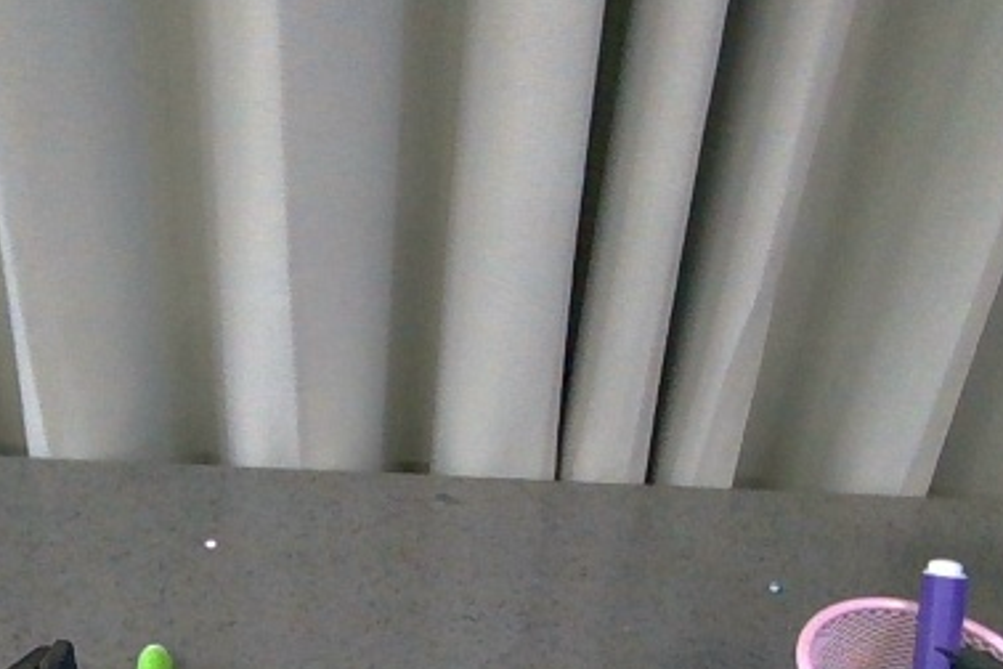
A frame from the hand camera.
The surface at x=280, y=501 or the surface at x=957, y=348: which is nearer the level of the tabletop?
surface at x=280, y=501
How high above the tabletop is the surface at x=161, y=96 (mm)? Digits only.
219
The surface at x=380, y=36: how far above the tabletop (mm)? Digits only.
259
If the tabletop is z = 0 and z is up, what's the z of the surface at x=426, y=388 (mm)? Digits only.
46
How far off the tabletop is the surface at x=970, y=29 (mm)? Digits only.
278
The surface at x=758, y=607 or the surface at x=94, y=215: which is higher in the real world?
surface at x=94, y=215
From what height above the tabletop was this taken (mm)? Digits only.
346
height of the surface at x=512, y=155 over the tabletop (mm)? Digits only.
207
